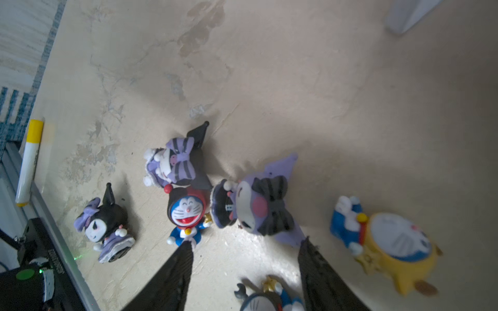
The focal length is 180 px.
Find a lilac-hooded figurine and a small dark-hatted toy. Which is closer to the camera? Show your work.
Lilac-hooded figurine: pixel (249, 201), depth ≈ 10.3 cm
Small dark-hatted toy: pixel (102, 220), depth ≈ 16.9 cm
Compare the depths: 10.3 < 16.9
Closer to the camera: lilac-hooded figurine
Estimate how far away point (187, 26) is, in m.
0.178
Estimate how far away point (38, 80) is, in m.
0.366
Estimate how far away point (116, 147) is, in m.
0.213
